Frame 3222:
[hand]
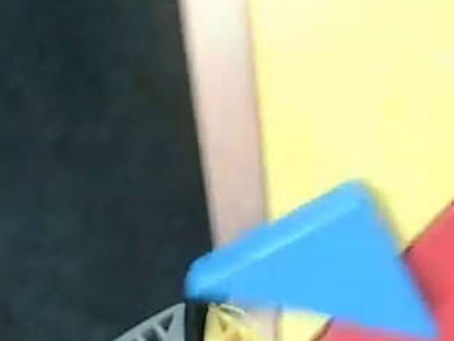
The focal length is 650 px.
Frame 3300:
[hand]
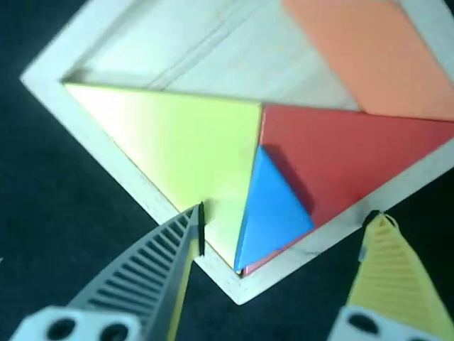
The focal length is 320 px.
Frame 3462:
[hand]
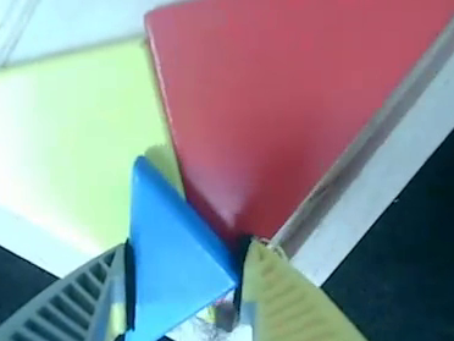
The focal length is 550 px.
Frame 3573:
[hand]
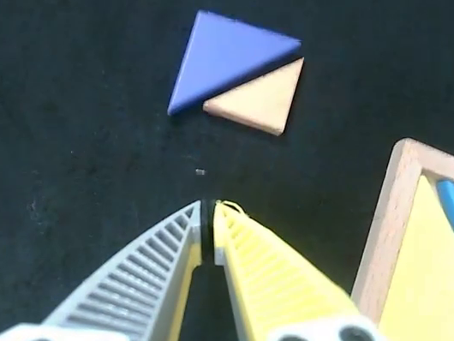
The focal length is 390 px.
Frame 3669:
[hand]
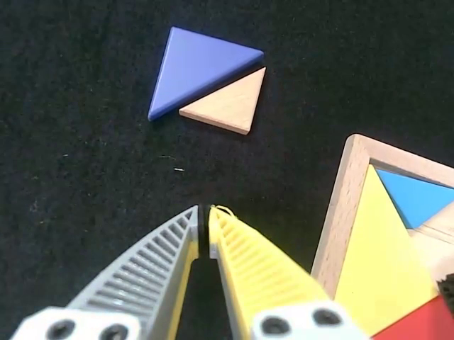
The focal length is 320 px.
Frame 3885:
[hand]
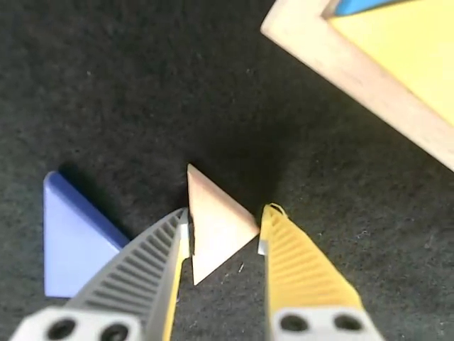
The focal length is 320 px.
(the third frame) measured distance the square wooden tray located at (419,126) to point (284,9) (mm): 37
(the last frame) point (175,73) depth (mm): 89
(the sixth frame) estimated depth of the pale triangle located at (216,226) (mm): 111
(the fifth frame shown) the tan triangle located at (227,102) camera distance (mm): 161
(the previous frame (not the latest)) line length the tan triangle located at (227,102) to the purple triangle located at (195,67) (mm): 24
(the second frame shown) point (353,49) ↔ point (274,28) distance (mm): 28
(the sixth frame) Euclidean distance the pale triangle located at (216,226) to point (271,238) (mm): 19
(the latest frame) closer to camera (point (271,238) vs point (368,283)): point (271,238)
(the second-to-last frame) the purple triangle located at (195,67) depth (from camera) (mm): 162
